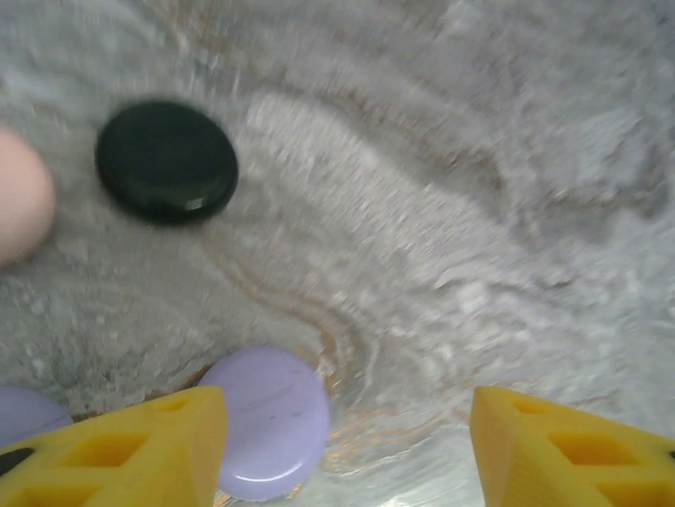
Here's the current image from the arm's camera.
Which is the far one, the pink disc at (19, 194) or the black disc at (167, 161)? black disc
Depth to the lavender disc at (269, 424), please. [inches] 5.4
What width must the gripper clear to close on the black disc at (167, 161) (inches)? 1.9
